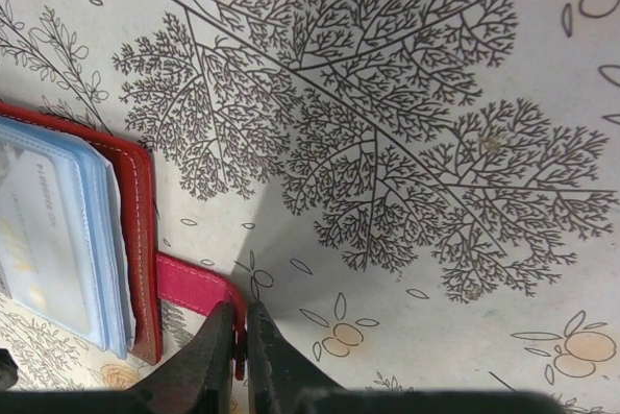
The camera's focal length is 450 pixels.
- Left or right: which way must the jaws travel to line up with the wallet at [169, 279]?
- For the wallet at [169, 279], it's left.
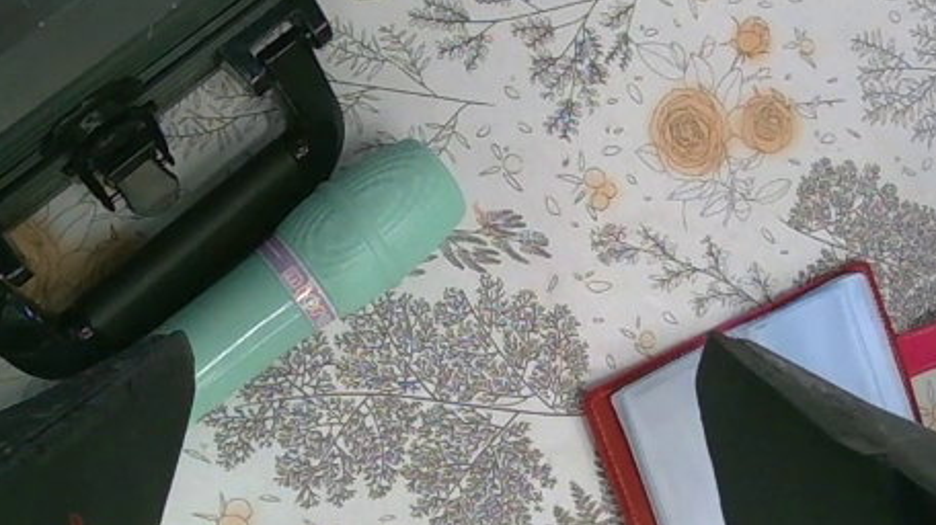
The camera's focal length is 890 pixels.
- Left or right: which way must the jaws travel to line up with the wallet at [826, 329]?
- For the wallet at [826, 329], it's right.
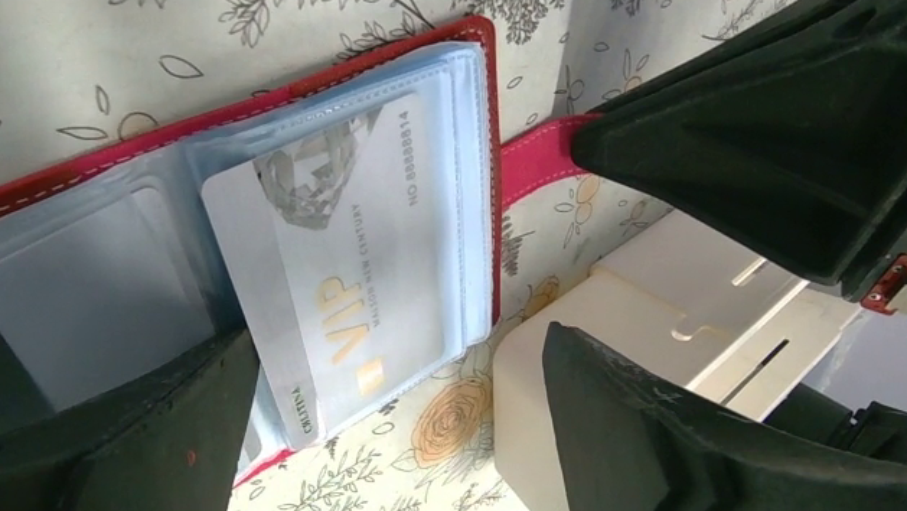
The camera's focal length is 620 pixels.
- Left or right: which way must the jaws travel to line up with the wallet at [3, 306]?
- For the wallet at [3, 306], it's left.
